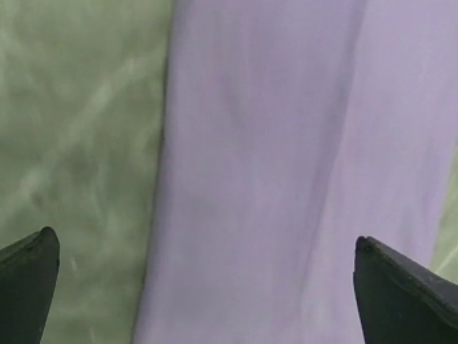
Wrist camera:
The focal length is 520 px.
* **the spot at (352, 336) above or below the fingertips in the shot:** below
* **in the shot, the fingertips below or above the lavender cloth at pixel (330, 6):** below
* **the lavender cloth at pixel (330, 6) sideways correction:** right: 2.5 inches
